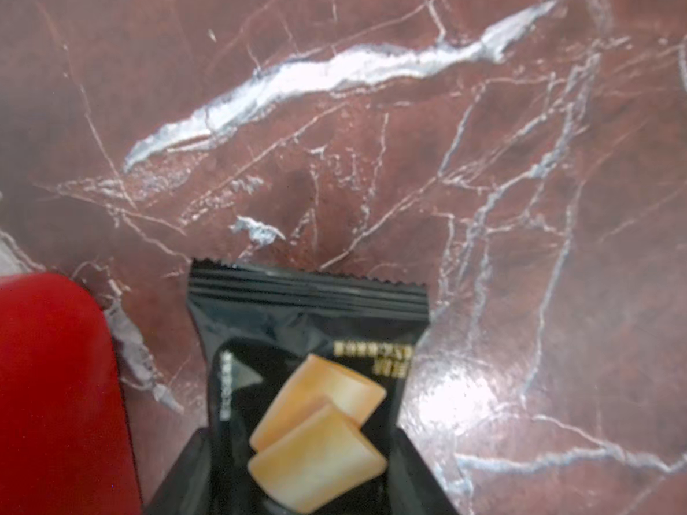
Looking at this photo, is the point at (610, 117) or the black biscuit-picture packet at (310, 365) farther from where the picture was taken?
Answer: the point at (610, 117)
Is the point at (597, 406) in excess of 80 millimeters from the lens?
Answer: yes
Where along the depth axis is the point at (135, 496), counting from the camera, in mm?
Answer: 124 millimeters
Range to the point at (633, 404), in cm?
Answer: 13.2 centimeters
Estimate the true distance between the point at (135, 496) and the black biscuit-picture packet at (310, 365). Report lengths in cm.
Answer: 8.9 centimeters
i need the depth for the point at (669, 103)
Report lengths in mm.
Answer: 120 millimeters
